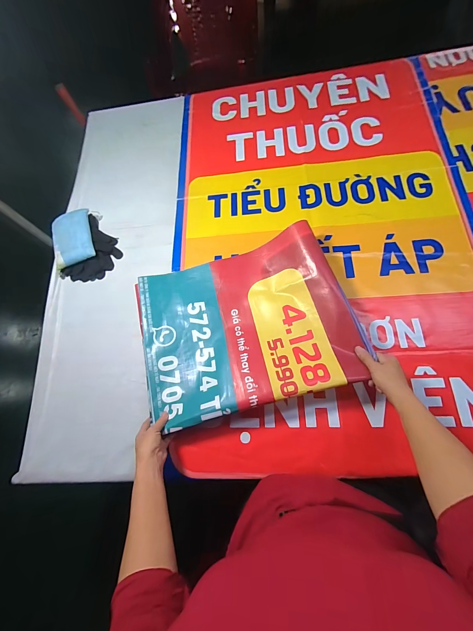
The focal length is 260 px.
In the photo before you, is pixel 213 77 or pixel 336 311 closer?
pixel 336 311

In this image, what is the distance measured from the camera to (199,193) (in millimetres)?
799

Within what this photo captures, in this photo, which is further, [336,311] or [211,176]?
[211,176]

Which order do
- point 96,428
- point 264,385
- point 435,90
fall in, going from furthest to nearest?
point 435,90
point 96,428
point 264,385

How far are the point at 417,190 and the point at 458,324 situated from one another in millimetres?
377

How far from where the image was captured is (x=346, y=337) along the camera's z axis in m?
0.550

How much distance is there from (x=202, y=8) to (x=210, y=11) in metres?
0.048

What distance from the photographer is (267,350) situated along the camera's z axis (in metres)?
0.578

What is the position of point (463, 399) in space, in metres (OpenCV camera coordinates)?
(0.468, 0.173, 0.536)

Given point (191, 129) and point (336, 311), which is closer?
point (336, 311)

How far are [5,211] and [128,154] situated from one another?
0.419m

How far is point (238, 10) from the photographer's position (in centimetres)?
126.9

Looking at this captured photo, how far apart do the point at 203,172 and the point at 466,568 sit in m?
0.962

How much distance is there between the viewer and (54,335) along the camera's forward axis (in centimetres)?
69.2

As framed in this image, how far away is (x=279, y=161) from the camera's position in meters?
0.804

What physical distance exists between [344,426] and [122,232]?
0.788 m

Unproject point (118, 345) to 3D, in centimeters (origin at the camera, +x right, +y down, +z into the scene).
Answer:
(-31.1, 8.0, 68.6)

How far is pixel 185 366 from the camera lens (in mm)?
603

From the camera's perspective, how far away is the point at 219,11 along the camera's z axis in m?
1.287

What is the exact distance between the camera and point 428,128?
0.767 meters

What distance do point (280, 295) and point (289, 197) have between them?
31.8cm

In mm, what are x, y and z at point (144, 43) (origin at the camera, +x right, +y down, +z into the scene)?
(-530, -1565, 1496)

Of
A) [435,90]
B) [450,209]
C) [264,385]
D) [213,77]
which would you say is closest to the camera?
[264,385]
